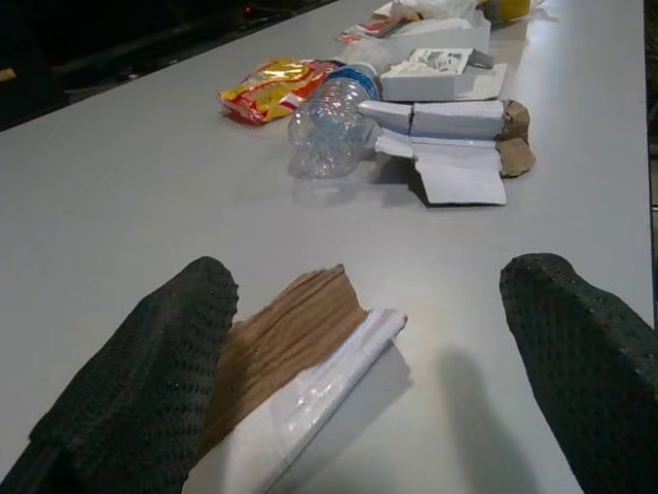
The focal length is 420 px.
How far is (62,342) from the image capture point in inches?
7.67

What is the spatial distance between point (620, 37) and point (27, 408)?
59.7cm

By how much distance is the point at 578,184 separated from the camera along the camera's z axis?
0.24m

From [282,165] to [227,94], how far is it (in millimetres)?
170

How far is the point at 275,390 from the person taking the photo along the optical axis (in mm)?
135

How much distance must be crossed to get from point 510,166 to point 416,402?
170 millimetres

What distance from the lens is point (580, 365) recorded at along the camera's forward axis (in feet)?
0.23

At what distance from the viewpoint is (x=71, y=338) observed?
196 millimetres

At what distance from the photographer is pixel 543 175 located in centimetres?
24.9

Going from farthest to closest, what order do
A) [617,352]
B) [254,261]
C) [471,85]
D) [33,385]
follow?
[471,85]
[254,261]
[33,385]
[617,352]

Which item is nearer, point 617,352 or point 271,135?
point 617,352

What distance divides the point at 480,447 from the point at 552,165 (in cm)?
19.3

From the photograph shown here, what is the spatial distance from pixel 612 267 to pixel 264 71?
1.288ft

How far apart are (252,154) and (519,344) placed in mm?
287

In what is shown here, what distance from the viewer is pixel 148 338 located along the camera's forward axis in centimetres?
6.7

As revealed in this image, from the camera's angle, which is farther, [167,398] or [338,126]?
[338,126]

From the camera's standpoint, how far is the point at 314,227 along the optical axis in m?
0.24

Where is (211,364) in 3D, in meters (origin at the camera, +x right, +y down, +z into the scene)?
(-0.025, 0.024, 0.086)

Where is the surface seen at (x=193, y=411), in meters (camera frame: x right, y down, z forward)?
(-0.025, 0.029, 0.076)

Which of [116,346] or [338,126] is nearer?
[116,346]

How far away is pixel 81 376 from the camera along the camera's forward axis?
0.204ft

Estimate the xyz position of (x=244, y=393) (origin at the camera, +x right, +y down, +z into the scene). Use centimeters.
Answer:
(-2.8, 4.6, 13.4)

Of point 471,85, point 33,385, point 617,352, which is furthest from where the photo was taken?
point 471,85
